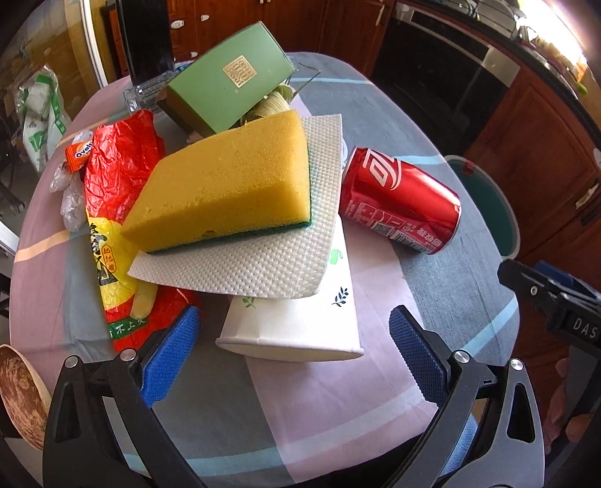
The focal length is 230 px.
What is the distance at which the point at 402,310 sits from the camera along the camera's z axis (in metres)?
0.102

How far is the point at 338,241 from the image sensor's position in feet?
0.379

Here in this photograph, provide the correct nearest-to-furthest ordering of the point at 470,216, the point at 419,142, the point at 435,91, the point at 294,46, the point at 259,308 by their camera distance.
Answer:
1. the point at 259,308
2. the point at 470,216
3. the point at 419,142
4. the point at 435,91
5. the point at 294,46

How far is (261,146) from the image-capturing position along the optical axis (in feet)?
0.345

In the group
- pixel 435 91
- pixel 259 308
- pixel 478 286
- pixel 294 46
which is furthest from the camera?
pixel 294 46

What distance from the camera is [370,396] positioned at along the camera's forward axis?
12.6 cm

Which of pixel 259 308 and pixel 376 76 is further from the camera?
pixel 376 76

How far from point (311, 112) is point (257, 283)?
0.248 metres

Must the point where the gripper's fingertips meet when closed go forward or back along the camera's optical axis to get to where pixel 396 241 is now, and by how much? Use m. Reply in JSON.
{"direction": "forward", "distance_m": 0.053}

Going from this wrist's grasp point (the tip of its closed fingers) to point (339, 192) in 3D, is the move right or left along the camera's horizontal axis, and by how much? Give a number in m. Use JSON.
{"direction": "right", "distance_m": 0.023}

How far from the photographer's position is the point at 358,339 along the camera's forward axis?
0.303ft

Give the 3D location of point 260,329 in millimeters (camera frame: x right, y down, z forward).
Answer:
(-13, 33, 84)

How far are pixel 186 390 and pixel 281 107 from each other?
0.225 meters

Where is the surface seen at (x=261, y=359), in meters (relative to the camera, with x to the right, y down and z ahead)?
(-0.021, 0.074, 0.133)

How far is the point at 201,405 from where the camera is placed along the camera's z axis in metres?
0.113

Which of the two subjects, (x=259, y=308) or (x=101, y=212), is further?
(x=101, y=212)

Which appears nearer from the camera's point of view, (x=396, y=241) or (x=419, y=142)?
(x=396, y=241)

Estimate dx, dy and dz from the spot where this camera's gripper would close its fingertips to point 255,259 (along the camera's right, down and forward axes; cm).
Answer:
(-1.7, -2.8, -2.8)

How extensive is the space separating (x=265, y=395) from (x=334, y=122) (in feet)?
0.618

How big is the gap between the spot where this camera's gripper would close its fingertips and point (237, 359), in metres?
0.053

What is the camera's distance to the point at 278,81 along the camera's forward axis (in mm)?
160

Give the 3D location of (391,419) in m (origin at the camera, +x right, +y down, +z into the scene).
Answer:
(0.069, 0.125, 0.118)

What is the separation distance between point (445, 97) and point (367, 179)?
0.748 metres

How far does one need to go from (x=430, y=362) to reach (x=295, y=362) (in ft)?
0.294

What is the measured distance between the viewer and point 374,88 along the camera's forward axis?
1.069 ft

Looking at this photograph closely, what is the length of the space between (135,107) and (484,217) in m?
0.657

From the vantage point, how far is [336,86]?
12.08 inches
